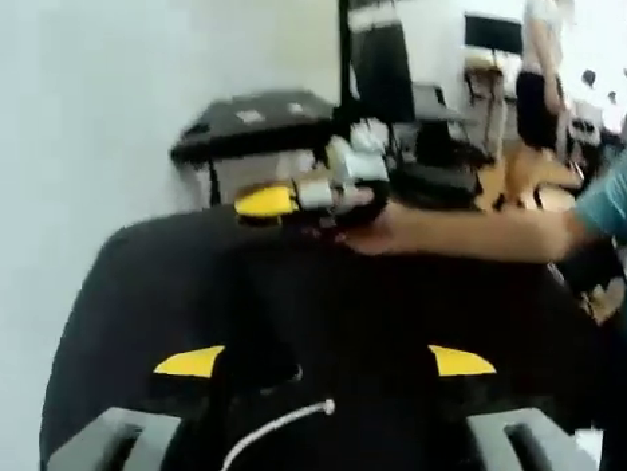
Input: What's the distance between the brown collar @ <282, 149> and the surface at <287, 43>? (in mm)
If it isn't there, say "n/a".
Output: n/a
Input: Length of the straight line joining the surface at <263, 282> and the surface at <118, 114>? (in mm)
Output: ~579 millimeters
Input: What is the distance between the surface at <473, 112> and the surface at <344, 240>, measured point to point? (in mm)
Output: ~2961 millimeters
